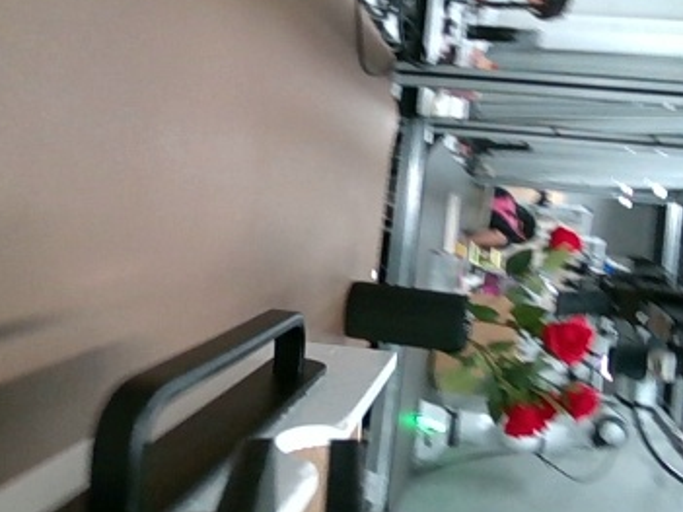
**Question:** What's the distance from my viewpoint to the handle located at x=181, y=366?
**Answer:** Estimated at 24.5 cm.

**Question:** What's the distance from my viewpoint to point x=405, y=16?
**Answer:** Estimated at 140.0 cm.

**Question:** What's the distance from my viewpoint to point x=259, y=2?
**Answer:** Estimated at 67.9 cm.

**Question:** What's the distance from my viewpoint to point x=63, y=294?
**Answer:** Estimated at 43.7 cm.

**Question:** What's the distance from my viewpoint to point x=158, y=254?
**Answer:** Estimated at 54.9 cm.

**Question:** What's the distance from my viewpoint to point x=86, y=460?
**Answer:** Estimated at 23.2 cm.

